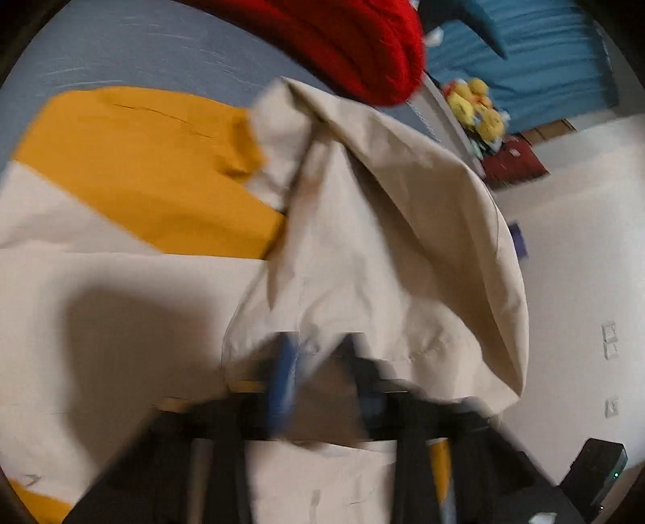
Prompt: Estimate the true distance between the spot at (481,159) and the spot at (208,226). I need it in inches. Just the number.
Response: 53.6

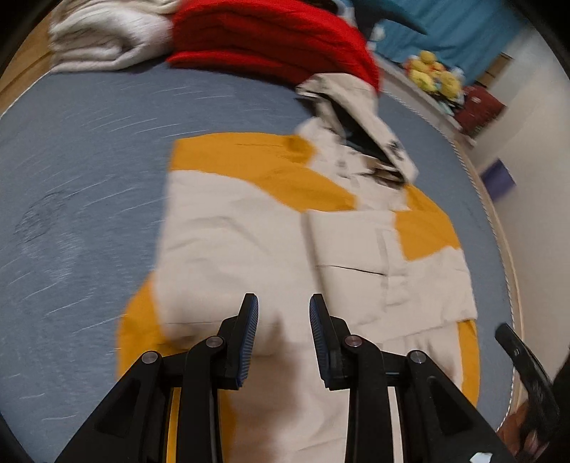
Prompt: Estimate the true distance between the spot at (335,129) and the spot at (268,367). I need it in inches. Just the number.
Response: 15.6

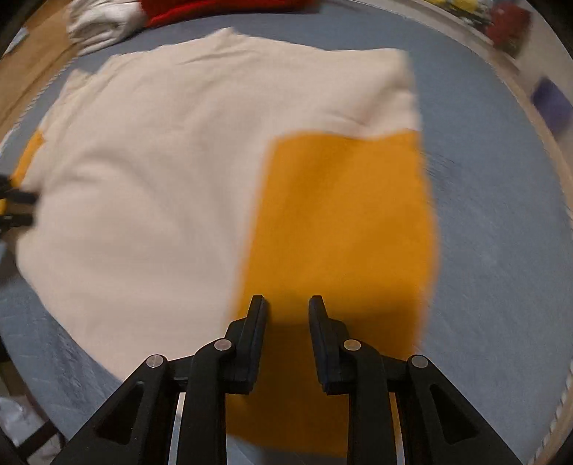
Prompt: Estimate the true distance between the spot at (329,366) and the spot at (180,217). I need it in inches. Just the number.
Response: 6.5

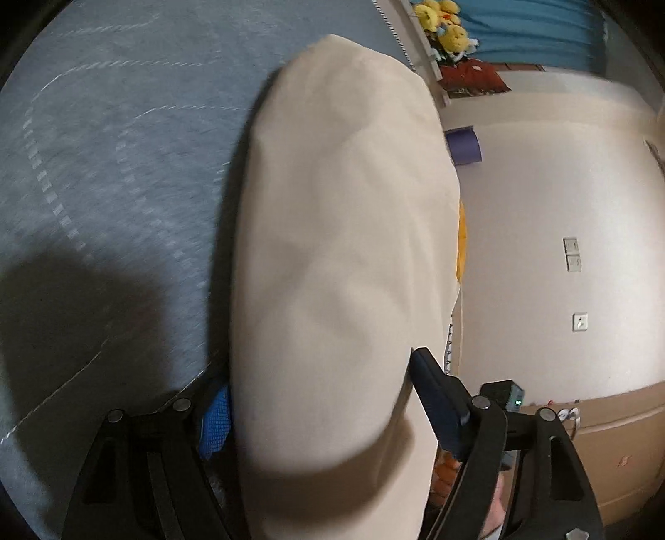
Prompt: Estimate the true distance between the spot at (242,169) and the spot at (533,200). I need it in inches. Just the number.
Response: 55.6

